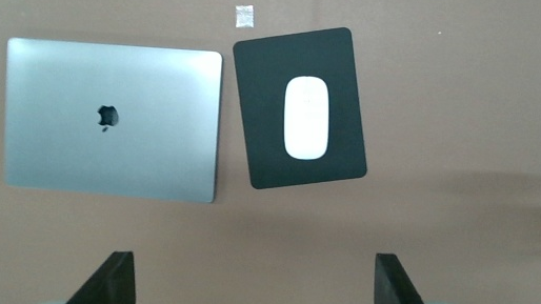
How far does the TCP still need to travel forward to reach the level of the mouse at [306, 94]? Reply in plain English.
The approach depth from the fingertips to the mouse at [306, 94] is about 39.7 centimetres.

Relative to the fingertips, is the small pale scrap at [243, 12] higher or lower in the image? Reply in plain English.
In the image, the small pale scrap at [243, 12] appears higher than the fingertips.

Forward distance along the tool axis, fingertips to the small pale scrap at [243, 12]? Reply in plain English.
The forward distance from the fingertips along the gripper's pointing direction to the small pale scrap at [243, 12] is 41.0 centimetres.

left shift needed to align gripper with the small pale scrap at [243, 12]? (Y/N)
Y

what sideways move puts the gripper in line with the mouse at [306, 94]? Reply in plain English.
Lining my fingers up with the mouse at [306, 94] takes a sideways move of 4.4 centimetres right.

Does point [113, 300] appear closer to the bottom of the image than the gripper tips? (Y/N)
Y.

